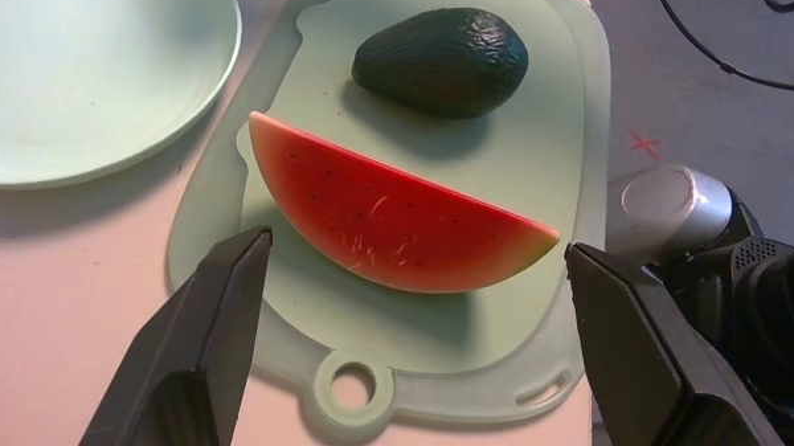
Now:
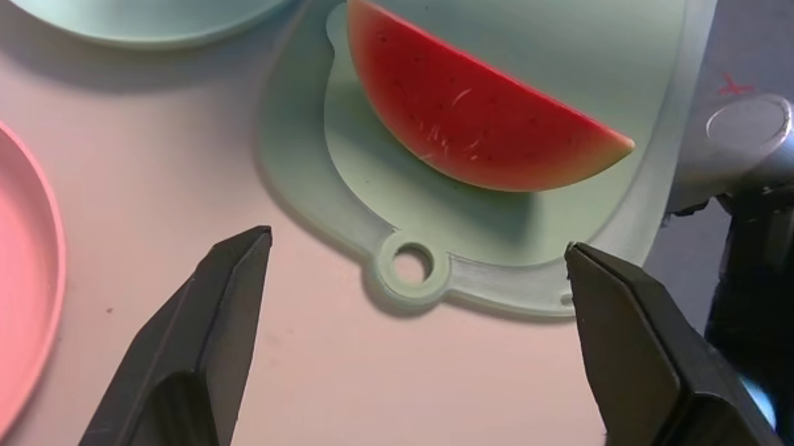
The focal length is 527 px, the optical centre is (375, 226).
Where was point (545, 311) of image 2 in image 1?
[501, 416]
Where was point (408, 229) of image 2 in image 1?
[344, 348]
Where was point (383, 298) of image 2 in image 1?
[324, 430]
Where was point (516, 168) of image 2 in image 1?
[447, 270]
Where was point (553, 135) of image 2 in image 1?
[478, 233]
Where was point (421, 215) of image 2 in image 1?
[356, 329]
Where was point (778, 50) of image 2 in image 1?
[667, 125]
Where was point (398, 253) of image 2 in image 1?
[336, 376]
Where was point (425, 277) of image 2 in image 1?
[369, 398]
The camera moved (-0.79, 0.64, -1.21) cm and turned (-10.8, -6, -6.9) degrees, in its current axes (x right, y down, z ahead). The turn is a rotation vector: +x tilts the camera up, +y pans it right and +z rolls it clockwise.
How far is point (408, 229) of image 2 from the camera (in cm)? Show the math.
Match in image 1: (344, 348)
Lens distortion: small
With the camera's turn undone = (344, 348) rotated by (10.8, 6, 6.9) degrees = (391, 245)
Shift in x = 391 − 408 = -17 px
Pixels from centre = 391 − 375 = 16 px
Depth = (focal length × move right − pixels from centre × move ahead) / shift = (527 × (-0.79) − 16 × (-1.21)) / (-17) = (-416.33 − (-19.36)) / (-17) = -396.97 / (-17) = 23.4 cm
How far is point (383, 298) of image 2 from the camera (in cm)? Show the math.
Match in image 1: (324, 430)
Lens distortion: small
With the camera's turn undone = (324, 430) rotated by (10.8, 6, 6.9) degrees = (364, 318)
Shift in y = 318 − 298 = 20 px
Pixels from centre = 318 − 226 = 92 px
Depth = (focal length × move down − pixels from centre × move ahead) / shift = (527 × 0.64 − 92 × (-1.21)) / 20 = (337.28 − (-111.32)) / 20 = 448.6 / 20 = 22.4 cm
